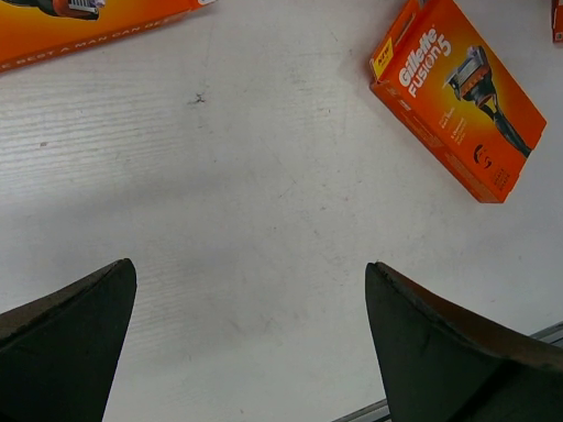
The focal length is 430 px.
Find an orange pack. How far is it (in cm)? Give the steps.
Pixel: (442, 81)
Edges: (415, 136), (497, 57)
Span in pixels = sqrt((497 - 415)^2 + (136 - 57)^2) = 114 px
Real span: about 10.6 cm
Depth = focal length * real span / span in pixels = 430 * 10.6 / 114 = 40.0 cm
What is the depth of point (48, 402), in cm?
9.1
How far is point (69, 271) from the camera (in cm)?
28.5
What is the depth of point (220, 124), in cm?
31.8
